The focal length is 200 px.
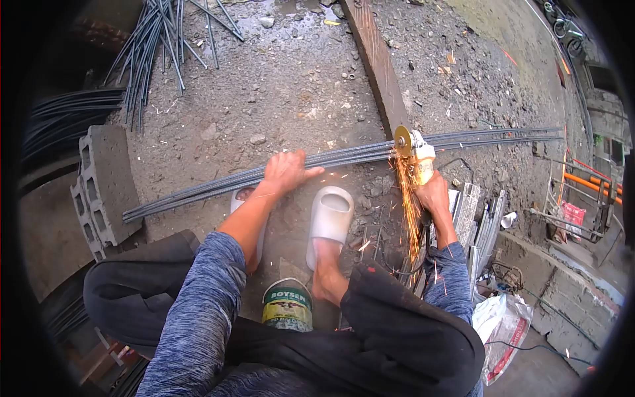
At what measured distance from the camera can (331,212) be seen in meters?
0.558

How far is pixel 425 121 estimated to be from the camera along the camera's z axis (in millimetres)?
612

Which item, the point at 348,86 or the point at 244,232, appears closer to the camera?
the point at 244,232

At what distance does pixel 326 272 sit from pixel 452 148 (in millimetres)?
630

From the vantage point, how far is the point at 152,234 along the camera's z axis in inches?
20.96

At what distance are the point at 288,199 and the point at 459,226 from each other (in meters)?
0.614

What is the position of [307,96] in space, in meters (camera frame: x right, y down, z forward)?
(-0.060, -0.298, 0.531)

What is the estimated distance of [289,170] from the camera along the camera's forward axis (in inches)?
18.37

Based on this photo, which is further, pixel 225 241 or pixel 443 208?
pixel 443 208

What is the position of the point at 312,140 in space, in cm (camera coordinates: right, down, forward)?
(-4.6, -16.8, 56.2)

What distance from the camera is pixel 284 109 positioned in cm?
53.4

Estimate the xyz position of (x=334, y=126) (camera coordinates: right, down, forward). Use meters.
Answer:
(0.017, -0.209, 0.555)

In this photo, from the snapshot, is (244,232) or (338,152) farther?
(338,152)

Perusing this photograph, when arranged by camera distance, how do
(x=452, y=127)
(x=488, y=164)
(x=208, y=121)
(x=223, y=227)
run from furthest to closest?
(x=488, y=164)
(x=452, y=127)
(x=208, y=121)
(x=223, y=227)

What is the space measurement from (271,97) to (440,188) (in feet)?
1.721

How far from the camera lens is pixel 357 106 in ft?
1.801

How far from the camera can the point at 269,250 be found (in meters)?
0.617

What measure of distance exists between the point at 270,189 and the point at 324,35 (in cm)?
50.8

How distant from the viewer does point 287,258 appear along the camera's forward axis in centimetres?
62.9

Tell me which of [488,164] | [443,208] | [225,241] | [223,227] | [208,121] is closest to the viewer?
[225,241]

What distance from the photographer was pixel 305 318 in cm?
53.2

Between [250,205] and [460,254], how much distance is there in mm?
457

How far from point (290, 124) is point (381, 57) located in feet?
1.115
